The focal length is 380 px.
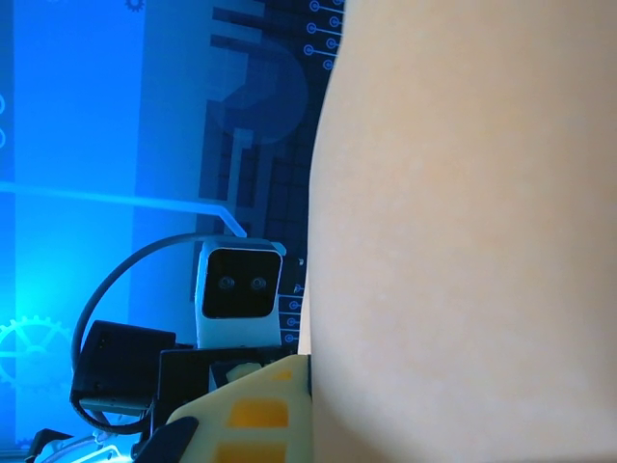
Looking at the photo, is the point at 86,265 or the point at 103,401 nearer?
the point at 103,401

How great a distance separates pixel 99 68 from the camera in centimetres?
60.9

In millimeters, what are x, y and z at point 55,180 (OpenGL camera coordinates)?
(-424, 91, -622)

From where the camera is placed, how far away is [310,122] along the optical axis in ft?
2.285

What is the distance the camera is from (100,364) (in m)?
0.244

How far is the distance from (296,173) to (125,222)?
1.046 ft

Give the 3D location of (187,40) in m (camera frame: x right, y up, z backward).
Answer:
(-0.208, 0.330, -0.636)

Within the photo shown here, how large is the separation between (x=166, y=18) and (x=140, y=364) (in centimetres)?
59.2

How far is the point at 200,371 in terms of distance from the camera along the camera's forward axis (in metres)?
0.201

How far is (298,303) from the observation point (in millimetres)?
769

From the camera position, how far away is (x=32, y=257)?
24.97 inches

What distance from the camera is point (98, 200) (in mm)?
647

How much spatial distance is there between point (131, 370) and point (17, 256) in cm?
53.3

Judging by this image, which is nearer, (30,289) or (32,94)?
(32,94)

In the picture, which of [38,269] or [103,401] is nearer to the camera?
[103,401]

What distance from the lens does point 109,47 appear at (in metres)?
0.608

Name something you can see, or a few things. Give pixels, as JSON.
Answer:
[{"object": "paper", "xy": [463, 231]}]

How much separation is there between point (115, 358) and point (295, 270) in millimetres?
513
